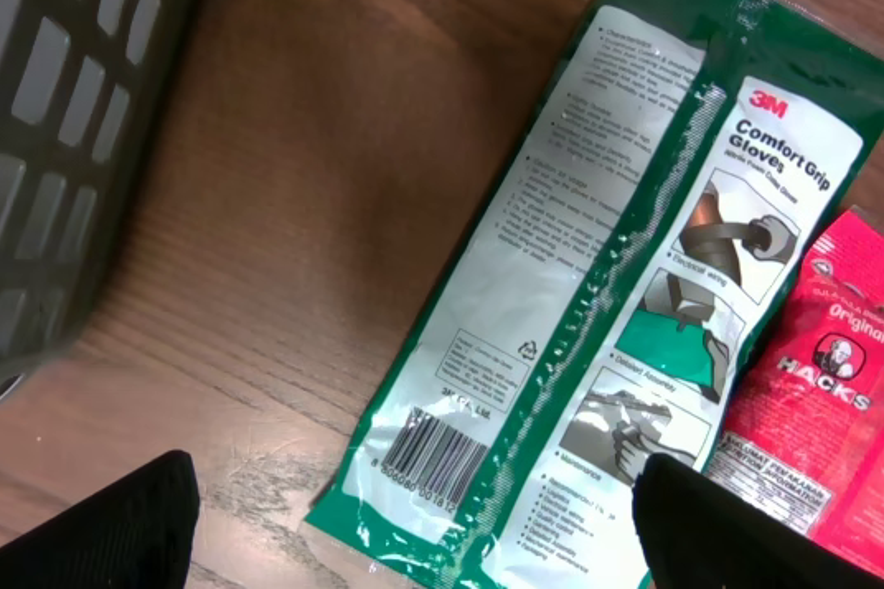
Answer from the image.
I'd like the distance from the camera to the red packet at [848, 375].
Roughly 8.3 inches.
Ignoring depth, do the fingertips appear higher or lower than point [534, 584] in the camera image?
Higher.
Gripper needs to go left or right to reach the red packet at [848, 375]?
Right.
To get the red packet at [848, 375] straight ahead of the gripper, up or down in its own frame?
Down.
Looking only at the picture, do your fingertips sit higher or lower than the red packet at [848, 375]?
Lower.
